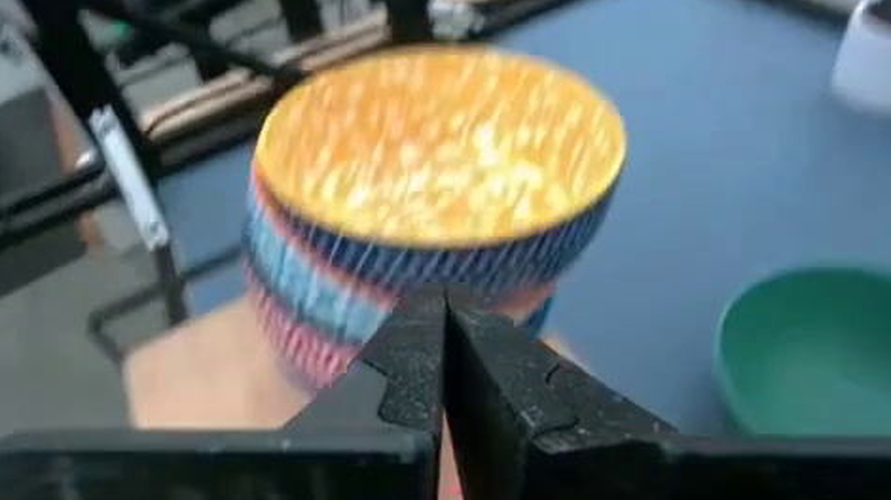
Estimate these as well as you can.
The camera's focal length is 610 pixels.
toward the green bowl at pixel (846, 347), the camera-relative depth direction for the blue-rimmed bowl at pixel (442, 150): farther
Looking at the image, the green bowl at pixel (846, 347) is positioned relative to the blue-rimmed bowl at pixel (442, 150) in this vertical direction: down.
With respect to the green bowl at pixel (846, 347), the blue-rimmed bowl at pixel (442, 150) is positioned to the left in the frame.
